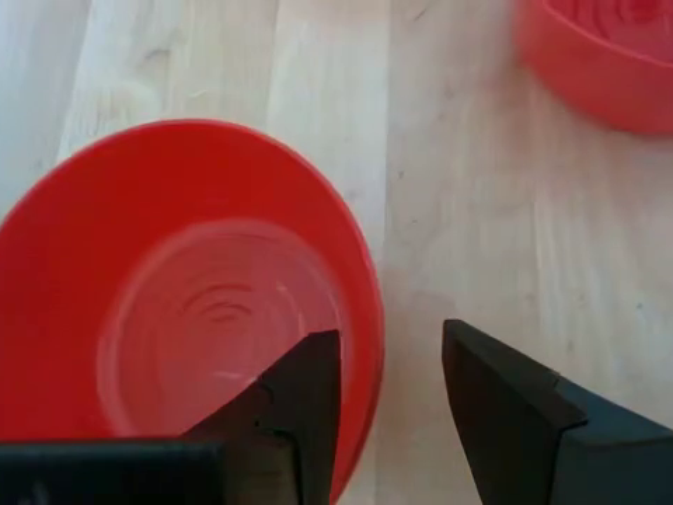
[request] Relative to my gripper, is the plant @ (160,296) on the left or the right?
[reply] left
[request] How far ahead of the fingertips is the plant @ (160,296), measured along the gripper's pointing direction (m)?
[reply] 0.041 metres
